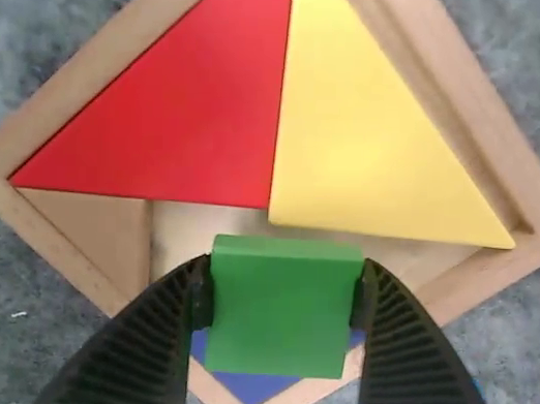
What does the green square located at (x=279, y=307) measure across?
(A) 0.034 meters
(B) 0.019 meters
(A) 0.034 meters
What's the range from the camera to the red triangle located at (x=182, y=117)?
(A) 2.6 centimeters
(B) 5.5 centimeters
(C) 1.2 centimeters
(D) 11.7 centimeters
(D) 11.7 centimeters
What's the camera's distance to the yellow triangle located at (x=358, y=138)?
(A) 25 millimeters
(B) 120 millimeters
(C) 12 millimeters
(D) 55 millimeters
(B) 120 millimeters
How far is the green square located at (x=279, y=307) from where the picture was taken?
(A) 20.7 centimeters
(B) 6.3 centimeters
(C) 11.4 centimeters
(C) 11.4 centimeters
